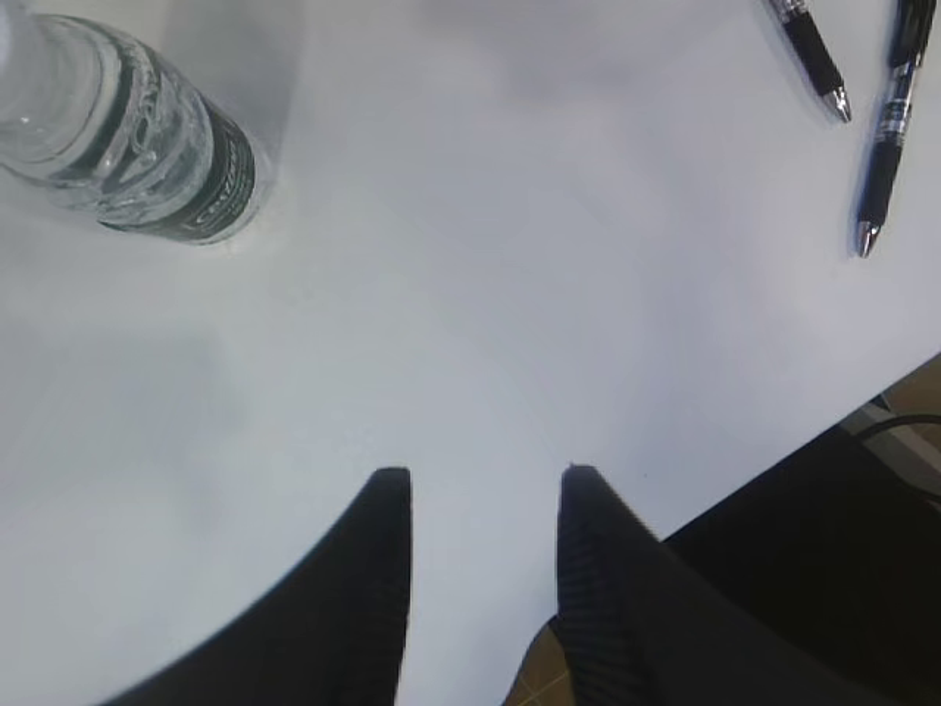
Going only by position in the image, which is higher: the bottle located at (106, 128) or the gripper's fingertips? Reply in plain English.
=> The bottle located at (106, 128) is higher in the image.
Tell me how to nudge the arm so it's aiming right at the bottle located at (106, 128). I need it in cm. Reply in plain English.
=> 11cm to the left and 5cm up to line up with the bottle located at (106, 128).
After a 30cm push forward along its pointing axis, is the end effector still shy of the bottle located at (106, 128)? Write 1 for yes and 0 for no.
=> 0
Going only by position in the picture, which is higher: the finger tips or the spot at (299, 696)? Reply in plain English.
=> The finger tips are higher in the picture.
